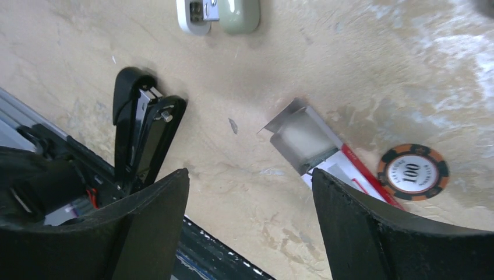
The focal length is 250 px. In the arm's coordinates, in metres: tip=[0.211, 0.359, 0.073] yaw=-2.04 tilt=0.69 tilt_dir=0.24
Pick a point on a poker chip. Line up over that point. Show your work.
Poker chip: pixel (412, 169)
Spot straight below the gripper: (285, 156)
Gap right in the image ≈ 0.085 m
Gap up in the image ≈ 0.006 m (measured parallel to the ground, though from here the point appears below the landing spot)
Image right, in the arm's axes = (cos(yaw), sin(yaw)) = (cos(-2.04), sin(-2.04)) = (-0.452, -0.892)
Image up, in the arm's axes = (-sin(yaw), cos(yaw)) = (0.892, -0.452)
Move = gap right × image right + gap up × image up = 0.085 × (-0.452, -0.892) + 0.006 × (0.892, -0.452) = (-0.033, -0.079) m
Target = tip + move = (0.211, 0.359) + (-0.033, -0.079) = (0.178, 0.280) m
Distance to move = √((-0.033)² + (-0.079)²) = 0.086 m
Already lined up (within 0.02 m)? 0.086 ≥ 0.02, so no
